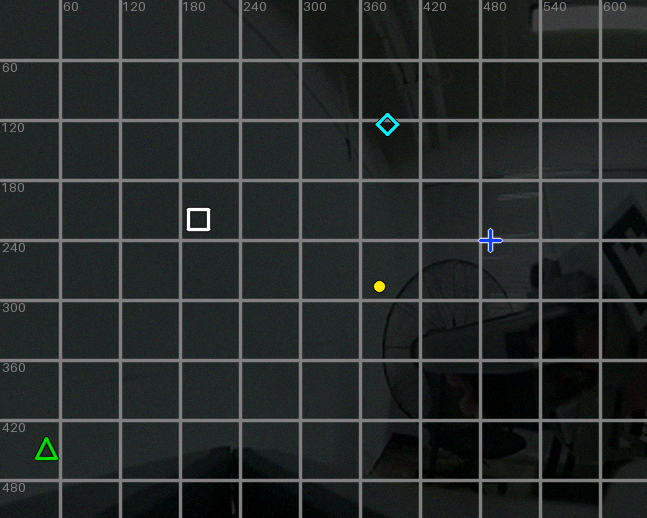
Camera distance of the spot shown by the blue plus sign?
~2.39 m
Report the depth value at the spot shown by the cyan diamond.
~2.62 m
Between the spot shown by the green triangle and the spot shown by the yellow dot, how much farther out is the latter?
~1.65 m
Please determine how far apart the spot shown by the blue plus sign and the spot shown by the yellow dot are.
~1.20 m
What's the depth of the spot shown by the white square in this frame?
~0.52 m
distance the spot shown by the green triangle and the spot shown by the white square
~0.46 m
